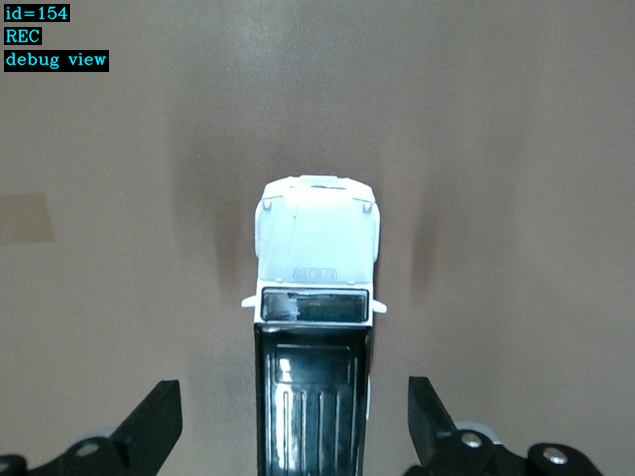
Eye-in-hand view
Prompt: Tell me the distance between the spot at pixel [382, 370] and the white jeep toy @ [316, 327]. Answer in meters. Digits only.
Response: 0.074

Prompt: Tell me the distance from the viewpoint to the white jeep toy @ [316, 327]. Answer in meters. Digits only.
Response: 0.139

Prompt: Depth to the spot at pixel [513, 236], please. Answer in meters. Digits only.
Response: 0.179

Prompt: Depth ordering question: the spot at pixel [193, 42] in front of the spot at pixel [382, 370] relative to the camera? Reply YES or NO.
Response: YES

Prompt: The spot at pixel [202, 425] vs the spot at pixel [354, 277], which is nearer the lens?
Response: spot at pixel [354, 277]

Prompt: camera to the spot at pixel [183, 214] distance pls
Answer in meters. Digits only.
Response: 0.179

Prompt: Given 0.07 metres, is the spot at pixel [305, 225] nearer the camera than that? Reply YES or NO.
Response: NO

